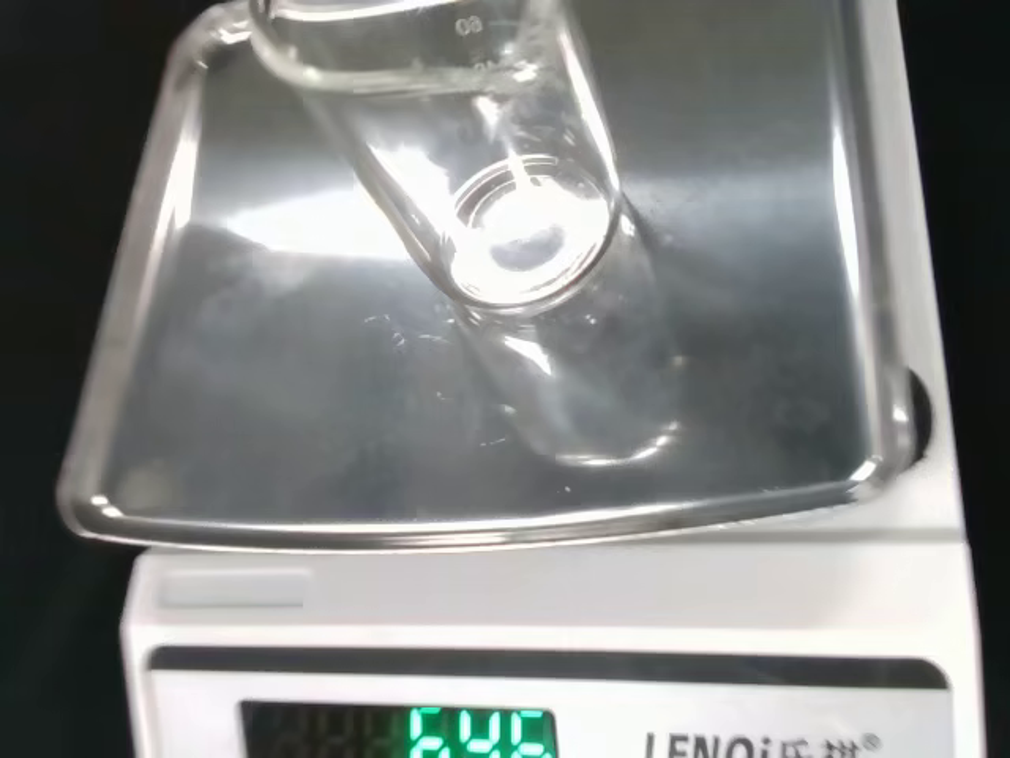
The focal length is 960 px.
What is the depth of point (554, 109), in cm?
22.8
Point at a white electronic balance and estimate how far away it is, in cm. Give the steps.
Pixel: (359, 387)
Edges: (89, 379), (944, 379)
Size in the image = 944 - 89 = 855 px
True size: about 19.6 cm
Depth = focal length * true size / size in the image = 960 * 19.6 / 855 = 22.0 cm
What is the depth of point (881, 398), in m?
0.186
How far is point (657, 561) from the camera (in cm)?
18.9
